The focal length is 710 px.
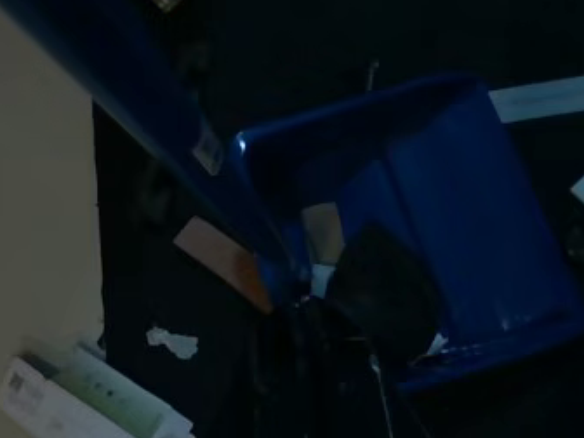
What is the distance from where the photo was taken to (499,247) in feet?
2.098

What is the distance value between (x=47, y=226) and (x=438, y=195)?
1.325ft

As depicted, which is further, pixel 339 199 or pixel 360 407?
pixel 339 199

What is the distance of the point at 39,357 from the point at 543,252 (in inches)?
19.72

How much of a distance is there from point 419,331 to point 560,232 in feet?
0.512

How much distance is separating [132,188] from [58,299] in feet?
0.458

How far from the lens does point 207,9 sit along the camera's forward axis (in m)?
0.747

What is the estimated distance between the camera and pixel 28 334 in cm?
72.0

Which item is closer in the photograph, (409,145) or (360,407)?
(360,407)

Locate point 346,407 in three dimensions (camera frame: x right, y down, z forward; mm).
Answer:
(6, 21, 77)

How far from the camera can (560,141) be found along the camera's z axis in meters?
0.662

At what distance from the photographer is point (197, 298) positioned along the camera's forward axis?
0.696 meters

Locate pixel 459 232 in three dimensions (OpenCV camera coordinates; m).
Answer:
(0.151, 0.012, 0.651)

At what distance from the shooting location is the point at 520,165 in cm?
64.4

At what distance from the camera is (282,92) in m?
0.716

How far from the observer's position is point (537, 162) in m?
0.661

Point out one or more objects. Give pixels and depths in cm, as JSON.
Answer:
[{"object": "white carton", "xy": [87, 419], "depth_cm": 67.7}]
